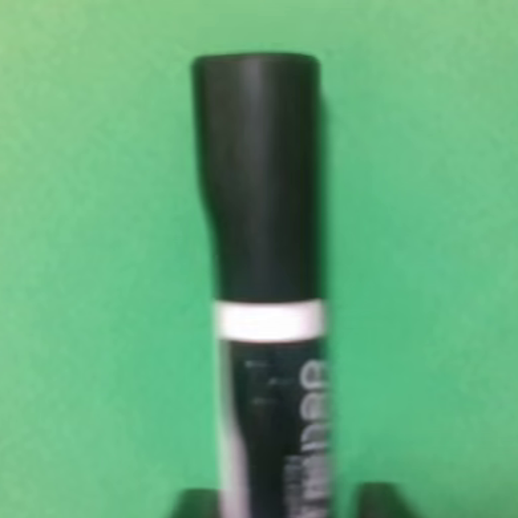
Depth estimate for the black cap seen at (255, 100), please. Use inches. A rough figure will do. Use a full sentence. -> Measured from the camera, the black cap seen at (255, 100) is 4 inches away.
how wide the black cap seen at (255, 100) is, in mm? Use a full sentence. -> The estimated width of the black cap seen at (255, 100) is 15 millimeters.
